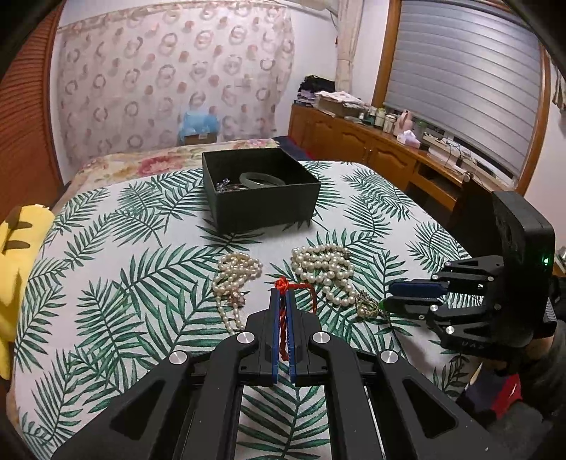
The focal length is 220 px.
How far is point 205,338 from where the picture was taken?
0.505ft

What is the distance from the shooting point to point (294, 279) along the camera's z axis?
21.3 centimetres

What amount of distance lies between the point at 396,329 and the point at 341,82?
2.301 meters

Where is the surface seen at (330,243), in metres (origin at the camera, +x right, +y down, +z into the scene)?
(0.059, 0.003, 0.263)

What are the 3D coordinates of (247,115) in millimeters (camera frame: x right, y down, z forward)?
(-354, -1239, 1885)

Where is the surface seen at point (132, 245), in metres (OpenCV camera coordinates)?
(-0.176, 0.006, 0.210)

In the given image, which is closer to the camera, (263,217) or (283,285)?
(283,285)

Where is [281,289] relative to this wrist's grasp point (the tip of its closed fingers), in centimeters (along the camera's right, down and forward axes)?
(0.0, -0.7, -0.9)

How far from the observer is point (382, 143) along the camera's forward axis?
4.192ft

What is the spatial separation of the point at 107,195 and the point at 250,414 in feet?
1.230

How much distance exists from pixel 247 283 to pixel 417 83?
2.047 m

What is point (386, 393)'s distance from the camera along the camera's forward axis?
0.051 meters

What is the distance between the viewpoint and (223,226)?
23.6 centimetres

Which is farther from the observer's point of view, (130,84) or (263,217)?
(130,84)

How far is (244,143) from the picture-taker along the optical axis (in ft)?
4.378

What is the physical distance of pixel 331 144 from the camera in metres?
1.706

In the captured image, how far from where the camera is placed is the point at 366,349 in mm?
164

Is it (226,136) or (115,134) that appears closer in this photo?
(115,134)

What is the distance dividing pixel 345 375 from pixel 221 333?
127 mm

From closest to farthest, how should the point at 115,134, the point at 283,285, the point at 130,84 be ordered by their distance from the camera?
the point at 283,285 → the point at 130,84 → the point at 115,134

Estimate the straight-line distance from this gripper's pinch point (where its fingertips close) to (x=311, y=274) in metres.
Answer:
0.096

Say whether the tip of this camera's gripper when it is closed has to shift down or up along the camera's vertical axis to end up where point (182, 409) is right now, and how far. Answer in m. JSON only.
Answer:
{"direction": "down", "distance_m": 0.019}

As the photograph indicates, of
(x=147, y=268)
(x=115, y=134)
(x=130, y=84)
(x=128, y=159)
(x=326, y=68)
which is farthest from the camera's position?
(x=326, y=68)

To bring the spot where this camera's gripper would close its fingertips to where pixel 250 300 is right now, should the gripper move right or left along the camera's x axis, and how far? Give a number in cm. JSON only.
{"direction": "left", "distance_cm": 2.8}

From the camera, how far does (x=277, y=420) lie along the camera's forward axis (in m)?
0.113

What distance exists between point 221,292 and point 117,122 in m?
2.121
